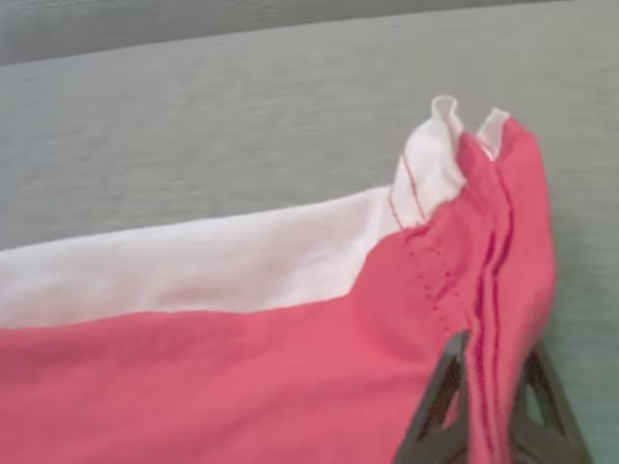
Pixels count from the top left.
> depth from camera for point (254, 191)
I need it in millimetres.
194 millimetres
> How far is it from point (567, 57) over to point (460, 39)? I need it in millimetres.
42 millimetres
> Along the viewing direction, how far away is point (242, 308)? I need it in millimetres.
165 millimetres
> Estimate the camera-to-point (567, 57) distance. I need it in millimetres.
207 millimetres
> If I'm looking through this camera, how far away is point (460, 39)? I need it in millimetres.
232 millimetres
